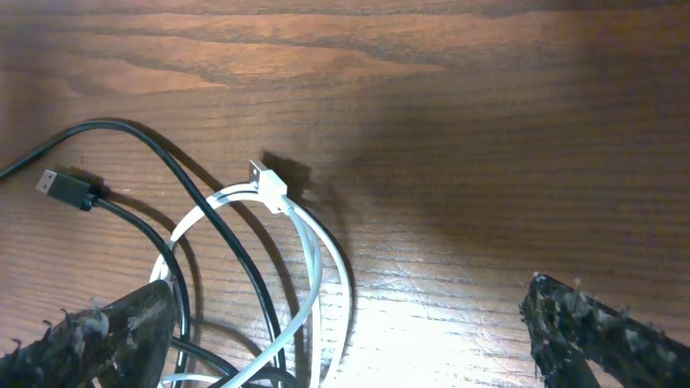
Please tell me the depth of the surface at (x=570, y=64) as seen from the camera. 13cm.
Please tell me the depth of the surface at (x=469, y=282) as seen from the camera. 13cm.
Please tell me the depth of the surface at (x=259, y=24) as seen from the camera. 17cm.
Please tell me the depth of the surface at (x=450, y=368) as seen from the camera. 14cm.
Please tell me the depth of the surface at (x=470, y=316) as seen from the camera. 13cm.
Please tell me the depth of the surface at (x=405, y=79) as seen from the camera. 14cm.
